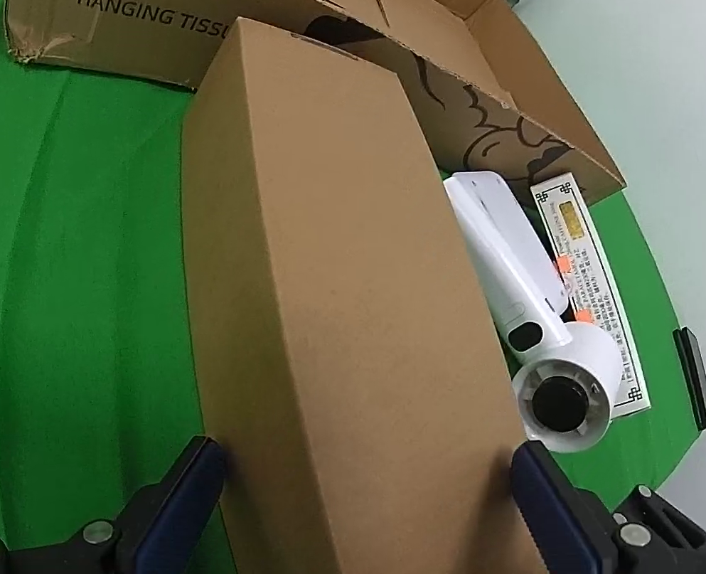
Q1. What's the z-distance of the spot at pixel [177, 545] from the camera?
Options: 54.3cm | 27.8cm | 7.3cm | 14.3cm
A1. 7.3cm

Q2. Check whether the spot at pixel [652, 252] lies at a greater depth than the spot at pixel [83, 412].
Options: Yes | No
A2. Yes

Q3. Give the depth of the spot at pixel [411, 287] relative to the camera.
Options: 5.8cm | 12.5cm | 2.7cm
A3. 12.5cm

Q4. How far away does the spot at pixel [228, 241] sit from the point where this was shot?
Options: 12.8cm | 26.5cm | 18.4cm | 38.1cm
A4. 12.8cm

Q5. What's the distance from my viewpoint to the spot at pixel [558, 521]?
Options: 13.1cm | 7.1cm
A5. 7.1cm

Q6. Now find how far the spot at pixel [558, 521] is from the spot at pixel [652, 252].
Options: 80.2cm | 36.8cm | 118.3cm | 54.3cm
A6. 80.2cm

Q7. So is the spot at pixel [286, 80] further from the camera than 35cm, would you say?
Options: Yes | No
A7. No

